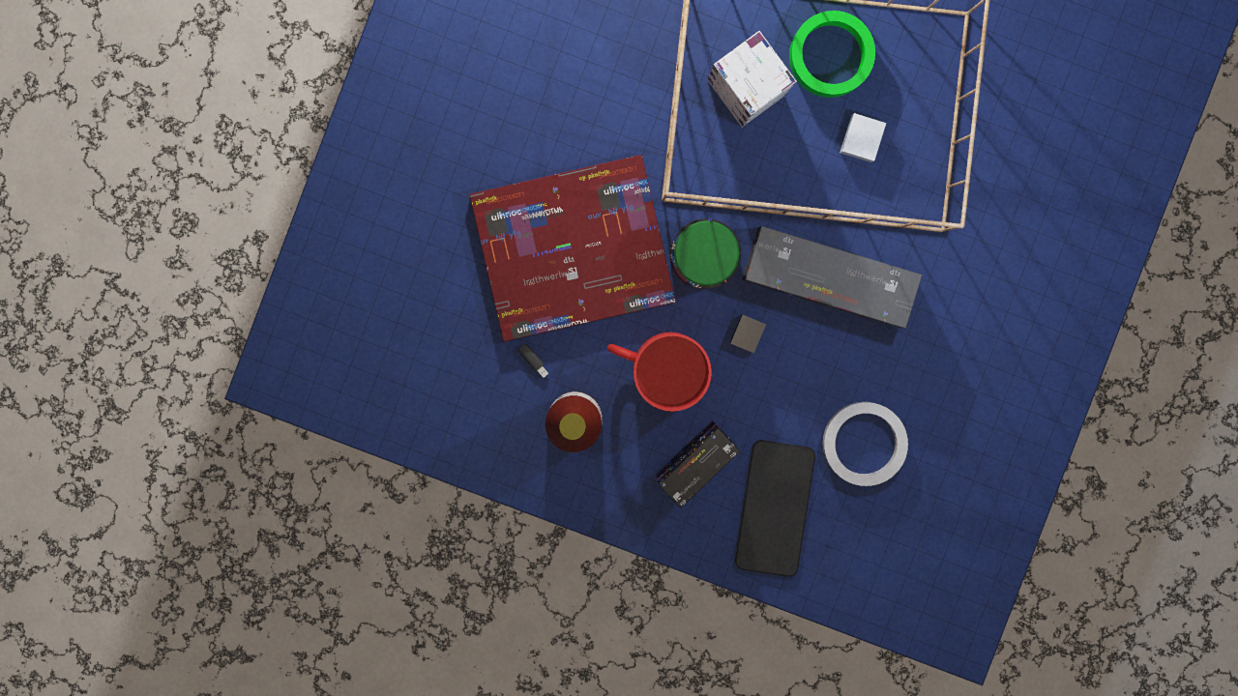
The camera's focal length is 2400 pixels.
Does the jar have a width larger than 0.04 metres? Yes
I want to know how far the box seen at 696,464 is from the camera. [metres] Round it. 2.8
